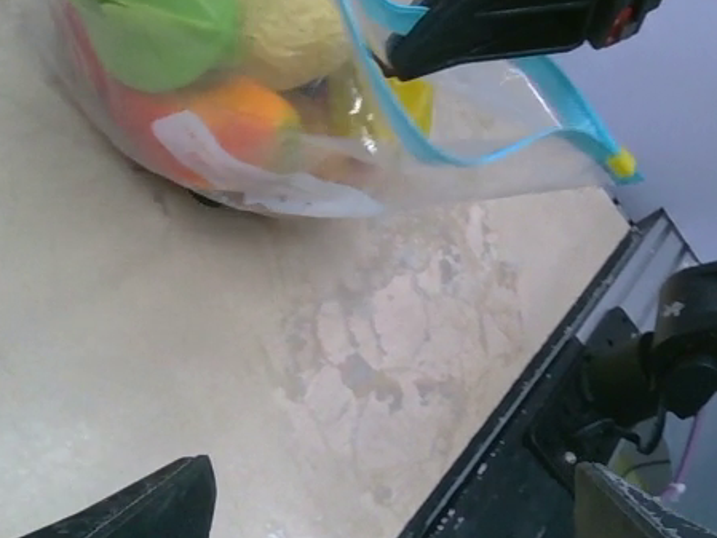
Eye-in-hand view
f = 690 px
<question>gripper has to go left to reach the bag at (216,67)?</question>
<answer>Yep</answer>
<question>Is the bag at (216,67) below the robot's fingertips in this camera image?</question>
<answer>Nope.</answer>
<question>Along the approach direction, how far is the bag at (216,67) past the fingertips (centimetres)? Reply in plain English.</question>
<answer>I'd say 20.9 cm.</answer>
